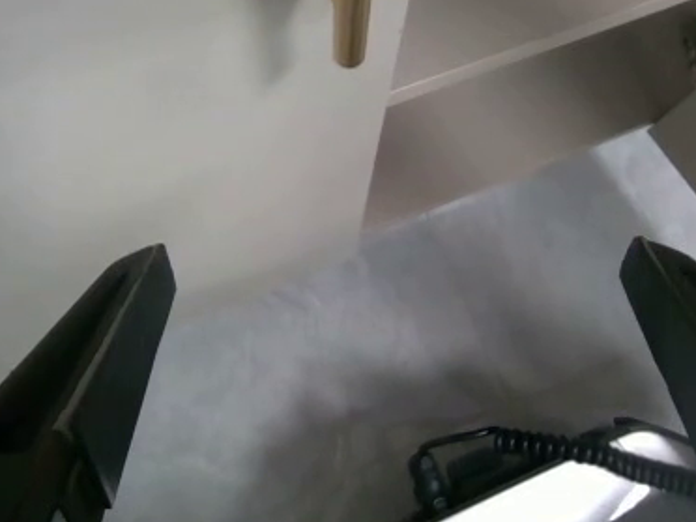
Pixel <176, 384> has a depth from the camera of 74.4 centimetres.
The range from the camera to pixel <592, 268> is 80.5 centimetres.
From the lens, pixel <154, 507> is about 71.7 centimetres away.
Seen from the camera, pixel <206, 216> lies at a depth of 38.8 centimetres.
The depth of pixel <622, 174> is 82.2 centimetres.
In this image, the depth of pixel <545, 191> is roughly 80.9 centimetres.
